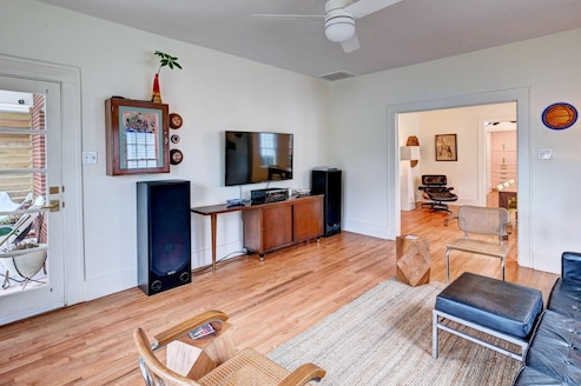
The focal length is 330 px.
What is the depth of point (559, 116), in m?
3.490
